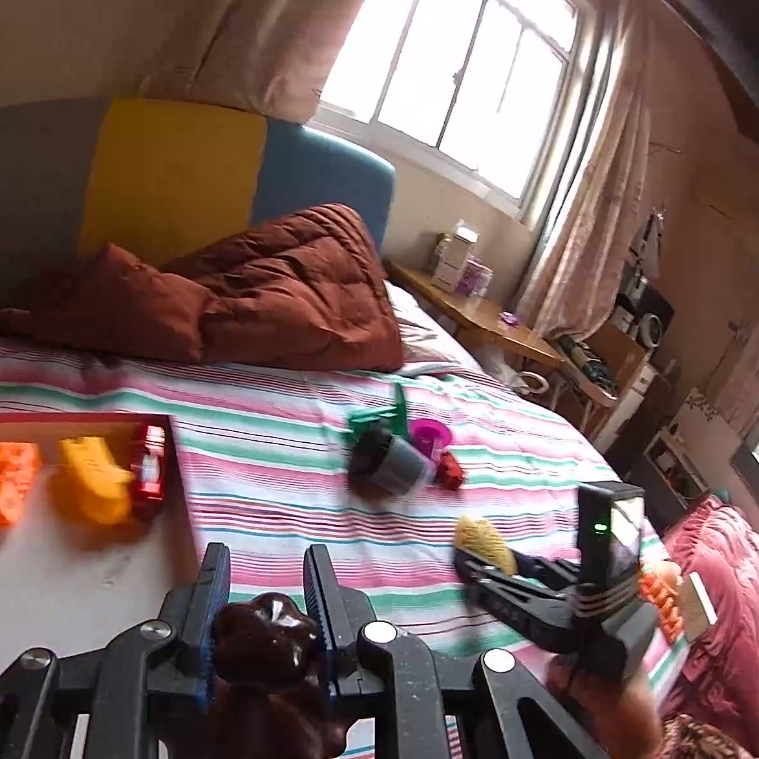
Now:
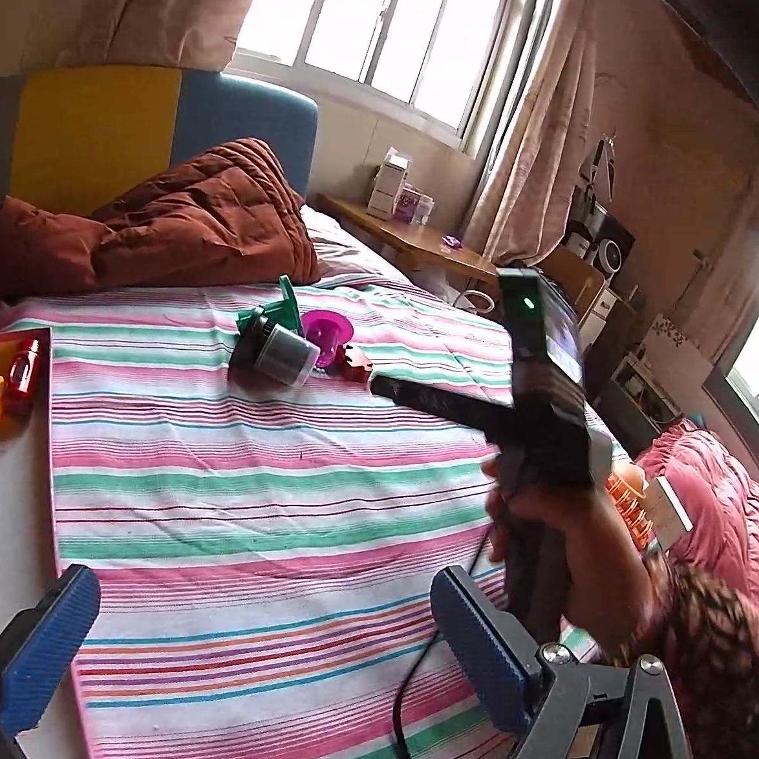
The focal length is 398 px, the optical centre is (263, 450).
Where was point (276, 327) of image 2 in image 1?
[396, 440]
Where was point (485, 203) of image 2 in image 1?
[539, 276]
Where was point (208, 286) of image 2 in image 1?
[308, 370]
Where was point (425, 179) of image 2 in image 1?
[484, 249]
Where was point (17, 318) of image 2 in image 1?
[117, 385]
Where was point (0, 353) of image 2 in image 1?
[112, 435]
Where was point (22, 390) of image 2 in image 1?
[151, 492]
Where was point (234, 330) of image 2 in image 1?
[342, 428]
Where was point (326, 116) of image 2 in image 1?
[399, 180]
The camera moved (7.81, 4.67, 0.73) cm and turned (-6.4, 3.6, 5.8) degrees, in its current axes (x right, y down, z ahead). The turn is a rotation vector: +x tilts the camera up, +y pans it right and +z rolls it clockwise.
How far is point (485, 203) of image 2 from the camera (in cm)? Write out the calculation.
In image 1: (539, 276)
Lens distortion: too large to triangulate
Depth by eye ≈ 122.5 cm
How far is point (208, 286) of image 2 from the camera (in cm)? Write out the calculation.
In image 1: (308, 370)
Lens distortion: too large to triangulate
Depth by eye ≈ 44.5 cm
